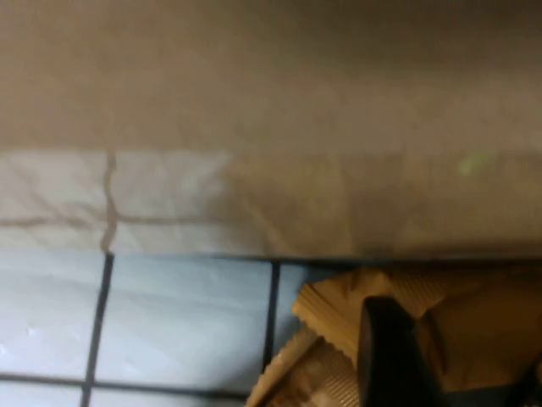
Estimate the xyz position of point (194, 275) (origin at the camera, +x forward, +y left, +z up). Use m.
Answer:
(0.157, 0.023, -0.020)

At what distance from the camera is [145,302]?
154 millimetres

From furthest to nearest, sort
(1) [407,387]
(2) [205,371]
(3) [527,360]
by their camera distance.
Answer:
(2) [205,371]
(3) [527,360]
(1) [407,387]

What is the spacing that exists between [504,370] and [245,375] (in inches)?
2.78

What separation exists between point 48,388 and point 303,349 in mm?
73

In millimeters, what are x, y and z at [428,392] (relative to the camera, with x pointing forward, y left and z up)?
(76, -24, -27)

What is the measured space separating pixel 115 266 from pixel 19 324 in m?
0.031

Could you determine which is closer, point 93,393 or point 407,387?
point 407,387

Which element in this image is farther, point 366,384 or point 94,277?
point 94,277

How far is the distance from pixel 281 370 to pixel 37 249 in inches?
3.17

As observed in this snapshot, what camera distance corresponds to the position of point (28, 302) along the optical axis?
0.494 feet

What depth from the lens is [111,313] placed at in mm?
152

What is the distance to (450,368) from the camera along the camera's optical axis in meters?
0.119

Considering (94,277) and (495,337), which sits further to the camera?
(94,277)

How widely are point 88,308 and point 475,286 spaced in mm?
107

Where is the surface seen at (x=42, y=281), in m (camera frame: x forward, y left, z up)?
(0.152, 0.066, -0.021)

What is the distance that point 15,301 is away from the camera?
5.92 inches

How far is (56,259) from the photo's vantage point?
0.154 m

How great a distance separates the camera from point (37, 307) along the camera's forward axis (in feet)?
0.494

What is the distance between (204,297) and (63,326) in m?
0.041

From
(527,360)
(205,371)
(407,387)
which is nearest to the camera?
(407,387)

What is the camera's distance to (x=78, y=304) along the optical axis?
5.98 inches

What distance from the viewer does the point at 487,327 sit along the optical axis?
0.120 meters
